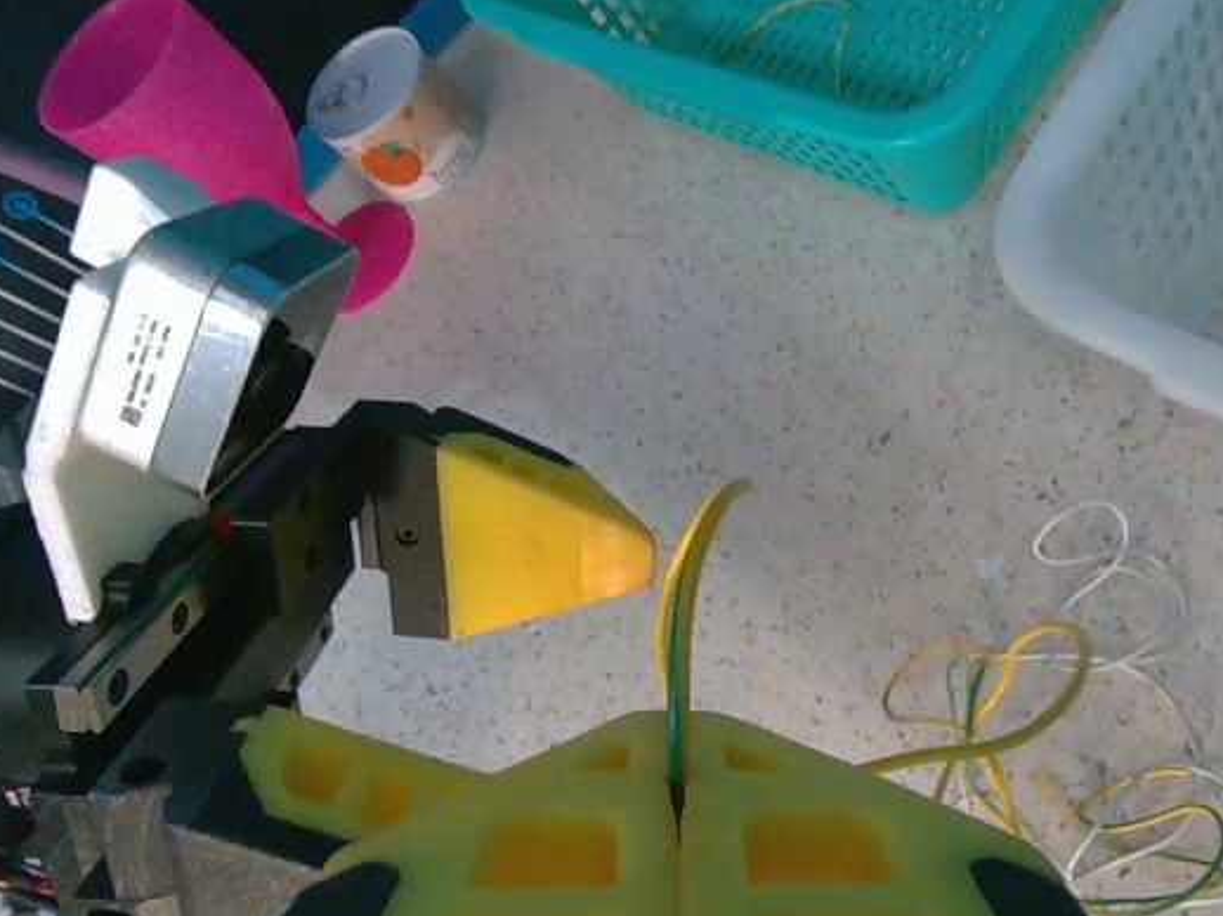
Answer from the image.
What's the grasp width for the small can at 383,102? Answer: 0.093 m
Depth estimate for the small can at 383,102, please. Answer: 0.480 m
